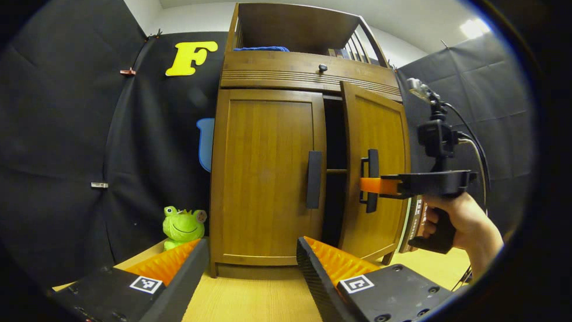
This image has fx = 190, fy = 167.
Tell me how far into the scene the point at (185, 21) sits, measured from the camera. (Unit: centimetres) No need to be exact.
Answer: Roughly 88 centimetres
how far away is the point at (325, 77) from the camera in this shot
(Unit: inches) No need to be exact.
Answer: Roughly 19 inches
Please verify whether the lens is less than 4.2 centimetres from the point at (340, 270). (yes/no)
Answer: No
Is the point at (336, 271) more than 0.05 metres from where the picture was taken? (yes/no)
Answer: Yes
